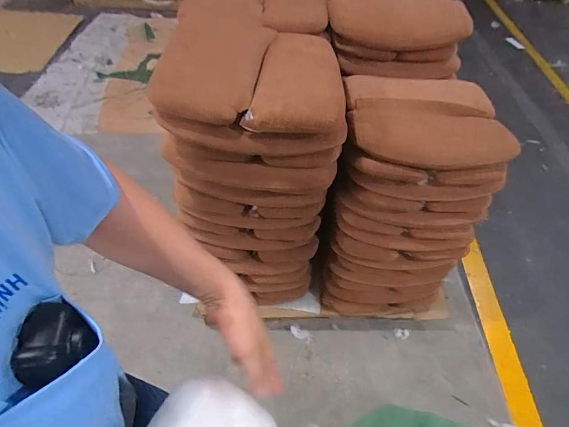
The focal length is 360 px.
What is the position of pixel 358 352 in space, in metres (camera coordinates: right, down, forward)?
(0.297, 0.553, 1.385)

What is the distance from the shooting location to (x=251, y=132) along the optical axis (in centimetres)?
80.9

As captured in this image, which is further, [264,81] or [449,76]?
[449,76]

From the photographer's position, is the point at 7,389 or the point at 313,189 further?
the point at 313,189

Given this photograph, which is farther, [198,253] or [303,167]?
[303,167]

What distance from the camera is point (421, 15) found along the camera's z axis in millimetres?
1070

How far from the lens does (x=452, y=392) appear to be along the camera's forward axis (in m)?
1.280

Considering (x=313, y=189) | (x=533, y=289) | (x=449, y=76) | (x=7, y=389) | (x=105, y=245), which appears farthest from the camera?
(x=533, y=289)

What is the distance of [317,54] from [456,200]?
0.553 meters

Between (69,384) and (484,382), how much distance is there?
60.52 inches

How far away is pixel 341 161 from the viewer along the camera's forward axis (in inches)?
38.00

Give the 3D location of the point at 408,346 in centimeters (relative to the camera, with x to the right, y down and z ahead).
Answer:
(49.9, 53.7, 139.2)

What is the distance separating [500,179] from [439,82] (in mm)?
397

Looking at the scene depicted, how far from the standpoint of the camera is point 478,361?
138.3cm

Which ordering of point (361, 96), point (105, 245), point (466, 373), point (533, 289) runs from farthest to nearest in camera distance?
1. point (533, 289)
2. point (466, 373)
3. point (361, 96)
4. point (105, 245)

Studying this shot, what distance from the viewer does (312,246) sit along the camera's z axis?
45.93 inches

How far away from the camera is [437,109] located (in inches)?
40.09

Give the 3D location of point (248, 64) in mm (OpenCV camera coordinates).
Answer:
(-86, -361, 899)

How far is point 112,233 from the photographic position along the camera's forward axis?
16.32 inches

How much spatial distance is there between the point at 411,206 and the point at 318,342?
71.5 centimetres

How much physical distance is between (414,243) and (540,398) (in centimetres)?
88.3

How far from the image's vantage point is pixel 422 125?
0.955 meters

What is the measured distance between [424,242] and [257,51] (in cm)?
72.8
